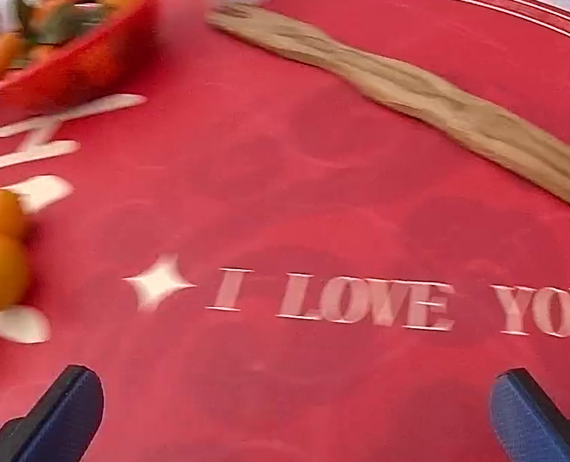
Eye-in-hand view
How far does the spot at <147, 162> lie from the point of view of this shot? 25.8 centimetres
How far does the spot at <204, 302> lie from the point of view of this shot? 18.5 centimetres
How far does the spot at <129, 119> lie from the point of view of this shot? 29.7 centimetres
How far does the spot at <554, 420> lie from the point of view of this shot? 7.9 centimetres
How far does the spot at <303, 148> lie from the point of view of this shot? 22.6 centimetres
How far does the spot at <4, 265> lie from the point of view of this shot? 19.9 centimetres
